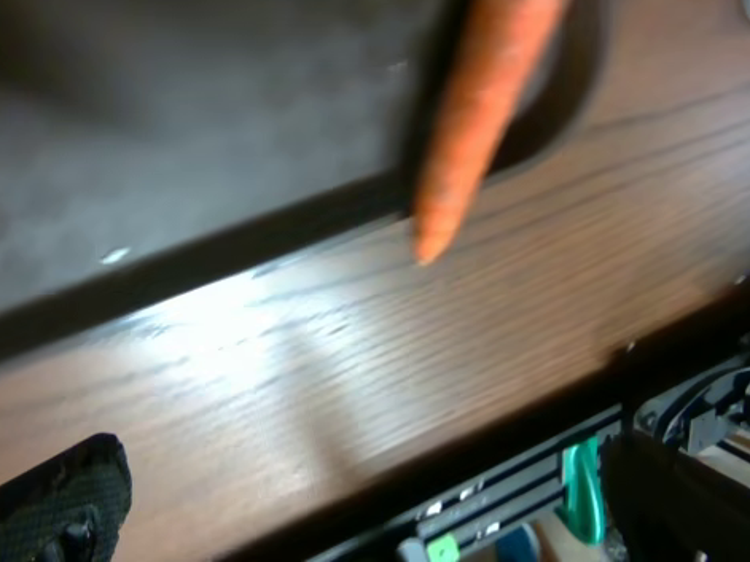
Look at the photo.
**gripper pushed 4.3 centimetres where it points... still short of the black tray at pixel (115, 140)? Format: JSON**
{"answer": true}

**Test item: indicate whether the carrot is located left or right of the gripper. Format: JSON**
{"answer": "right"}

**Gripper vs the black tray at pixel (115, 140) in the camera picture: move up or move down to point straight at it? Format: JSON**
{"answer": "up"}

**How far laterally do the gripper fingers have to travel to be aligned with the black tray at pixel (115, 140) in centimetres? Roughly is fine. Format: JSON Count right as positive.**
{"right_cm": -8}

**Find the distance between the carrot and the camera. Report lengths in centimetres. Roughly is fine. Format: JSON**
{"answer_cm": 16}

